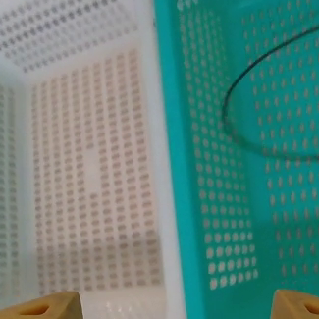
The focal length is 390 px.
[request] What distance lies between the teal basket seen at (196, 132) and the tips of the gripper?
[reply] 212mm
